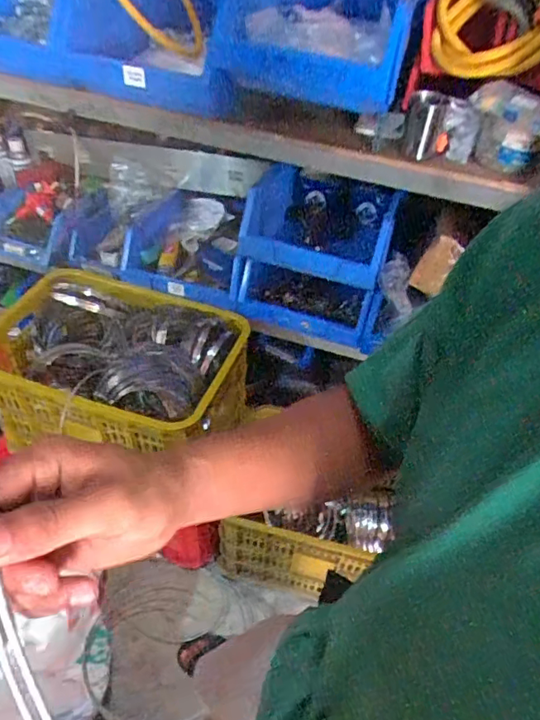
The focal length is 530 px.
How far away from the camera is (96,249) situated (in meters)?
1.416

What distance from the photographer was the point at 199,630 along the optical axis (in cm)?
133.8

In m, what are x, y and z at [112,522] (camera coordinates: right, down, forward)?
(-0.077, 0.080, 0.259)

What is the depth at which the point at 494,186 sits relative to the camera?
0.955 meters

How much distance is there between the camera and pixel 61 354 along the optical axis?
47.79 inches

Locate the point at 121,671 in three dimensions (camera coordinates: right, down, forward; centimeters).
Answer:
(-35.0, 74.1, 123.1)

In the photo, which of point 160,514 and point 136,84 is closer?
point 160,514

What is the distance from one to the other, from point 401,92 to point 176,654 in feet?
4.529

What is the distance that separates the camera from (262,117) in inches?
45.39

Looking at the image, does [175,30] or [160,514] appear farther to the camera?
[175,30]

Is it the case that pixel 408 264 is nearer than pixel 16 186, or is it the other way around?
pixel 408 264

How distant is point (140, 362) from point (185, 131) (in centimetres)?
49.6

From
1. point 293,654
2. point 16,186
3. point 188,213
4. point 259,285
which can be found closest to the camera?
point 293,654

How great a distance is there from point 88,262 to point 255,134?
21.75 inches

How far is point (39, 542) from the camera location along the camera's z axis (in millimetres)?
240

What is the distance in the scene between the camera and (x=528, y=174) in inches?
37.67

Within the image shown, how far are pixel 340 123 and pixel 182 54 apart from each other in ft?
1.541

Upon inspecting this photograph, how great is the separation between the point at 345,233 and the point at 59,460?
1161 mm

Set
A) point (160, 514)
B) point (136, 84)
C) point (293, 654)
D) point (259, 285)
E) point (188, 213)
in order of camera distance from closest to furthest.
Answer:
point (160, 514) → point (293, 654) → point (136, 84) → point (259, 285) → point (188, 213)

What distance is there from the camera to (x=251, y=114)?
1.131 metres

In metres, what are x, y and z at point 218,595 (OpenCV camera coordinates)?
(-0.137, 0.633, 1.390)

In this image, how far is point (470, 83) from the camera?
0.935 meters

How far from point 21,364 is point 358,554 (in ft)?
2.933
